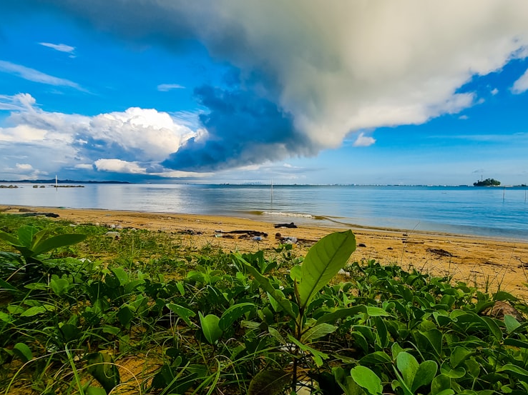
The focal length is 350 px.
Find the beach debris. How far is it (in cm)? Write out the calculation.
Pixel: (240, 233)
Edge pixels: (214, 234), (267, 233)
Span in the image = √((267 - 214)² + (234 - 233)²) = 53 px
Actual span ≈ 70.0 cm
Distance from the camera = focal length · actual span / span in the image = 350 · 70.0 / 53 = 462.3 cm
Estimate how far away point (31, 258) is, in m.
1.182
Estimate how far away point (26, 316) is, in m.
0.994
